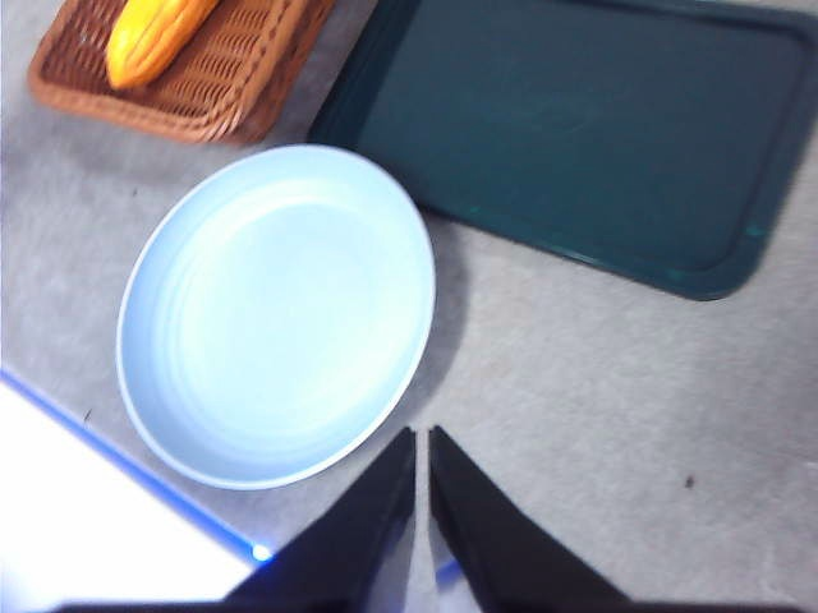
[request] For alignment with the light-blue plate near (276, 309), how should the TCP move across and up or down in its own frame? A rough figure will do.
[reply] 9 centimeters to the left; 6 centimeters down
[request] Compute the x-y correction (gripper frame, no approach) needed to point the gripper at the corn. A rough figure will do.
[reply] 18 centimeters to the left; 11 centimeters up
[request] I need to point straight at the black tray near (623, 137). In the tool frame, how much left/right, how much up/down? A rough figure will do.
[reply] 11 centimeters to the right; 4 centimeters up
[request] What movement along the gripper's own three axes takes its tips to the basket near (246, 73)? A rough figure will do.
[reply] 10 centimeters to the left; 8 centimeters up; 25 centimeters forward
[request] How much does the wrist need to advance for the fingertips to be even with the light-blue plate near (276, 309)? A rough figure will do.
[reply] 22 centimeters
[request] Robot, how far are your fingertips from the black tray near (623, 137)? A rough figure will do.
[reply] 24 centimeters
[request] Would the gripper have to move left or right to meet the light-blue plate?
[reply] left
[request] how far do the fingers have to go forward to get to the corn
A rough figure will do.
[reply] 33 centimeters
